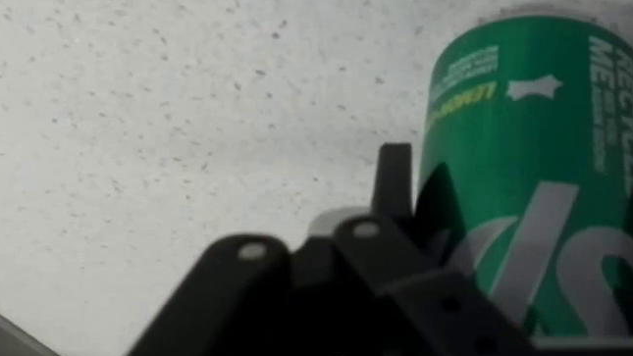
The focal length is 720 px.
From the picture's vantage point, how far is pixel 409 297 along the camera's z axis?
96 millimetres

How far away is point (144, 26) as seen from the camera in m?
0.227

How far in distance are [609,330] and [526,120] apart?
4.6 cm

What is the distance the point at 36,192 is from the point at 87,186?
3.4 centimetres

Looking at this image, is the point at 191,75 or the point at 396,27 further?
the point at 191,75

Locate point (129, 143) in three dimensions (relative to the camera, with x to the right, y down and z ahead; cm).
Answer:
(-7.2, -1.4, 29.2)

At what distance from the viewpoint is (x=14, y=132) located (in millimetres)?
312

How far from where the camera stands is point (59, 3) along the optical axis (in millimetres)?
230

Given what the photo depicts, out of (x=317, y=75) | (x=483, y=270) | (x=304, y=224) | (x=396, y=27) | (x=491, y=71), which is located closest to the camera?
(x=483, y=270)

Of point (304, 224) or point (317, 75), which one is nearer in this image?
point (317, 75)

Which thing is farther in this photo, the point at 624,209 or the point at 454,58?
the point at 454,58

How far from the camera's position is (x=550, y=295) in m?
0.129

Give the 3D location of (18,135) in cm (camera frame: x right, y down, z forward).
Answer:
(-12.1, -1.8, 31.2)

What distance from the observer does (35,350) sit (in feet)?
1.962

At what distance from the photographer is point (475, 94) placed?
16.0cm

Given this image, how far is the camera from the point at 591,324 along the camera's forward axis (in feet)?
0.417

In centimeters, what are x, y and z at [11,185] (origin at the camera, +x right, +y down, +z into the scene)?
(-14.1, 0.2, 35.7)

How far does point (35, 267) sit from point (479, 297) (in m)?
0.396

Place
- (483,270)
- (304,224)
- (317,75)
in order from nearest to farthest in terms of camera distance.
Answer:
(483,270), (317,75), (304,224)

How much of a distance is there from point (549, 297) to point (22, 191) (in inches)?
11.54

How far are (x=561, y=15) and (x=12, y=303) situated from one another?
45.2 centimetres

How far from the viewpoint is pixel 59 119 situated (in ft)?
0.956

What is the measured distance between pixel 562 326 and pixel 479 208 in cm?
2.9
